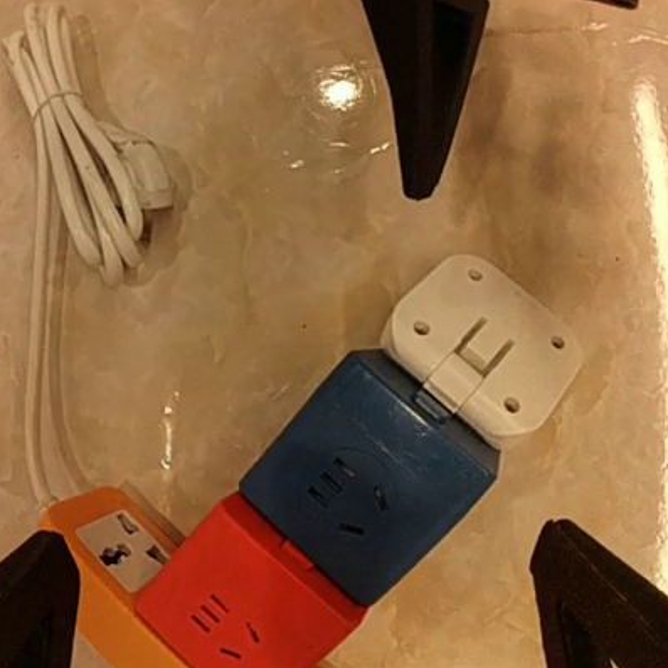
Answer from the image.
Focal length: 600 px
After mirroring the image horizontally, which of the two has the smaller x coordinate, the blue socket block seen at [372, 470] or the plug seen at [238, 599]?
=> the blue socket block
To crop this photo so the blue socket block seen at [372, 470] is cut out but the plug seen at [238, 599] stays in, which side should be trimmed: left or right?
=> right
